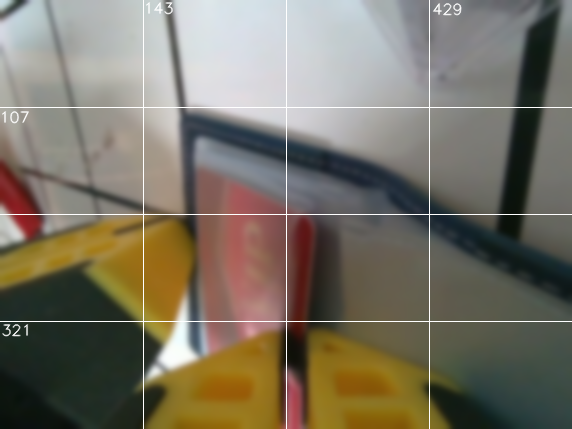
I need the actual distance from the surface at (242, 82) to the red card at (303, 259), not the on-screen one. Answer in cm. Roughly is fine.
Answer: 5 centimetres
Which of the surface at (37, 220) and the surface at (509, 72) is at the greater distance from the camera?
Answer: The surface at (37, 220)
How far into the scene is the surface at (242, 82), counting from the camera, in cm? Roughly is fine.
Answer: 10 centimetres
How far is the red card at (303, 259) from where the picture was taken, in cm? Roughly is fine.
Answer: 8 centimetres
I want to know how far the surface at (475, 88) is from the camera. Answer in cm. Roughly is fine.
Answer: 6 centimetres
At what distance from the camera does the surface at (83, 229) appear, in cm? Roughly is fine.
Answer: 14 centimetres
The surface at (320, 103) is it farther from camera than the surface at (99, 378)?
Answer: No
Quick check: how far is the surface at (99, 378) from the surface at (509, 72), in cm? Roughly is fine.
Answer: 13 centimetres
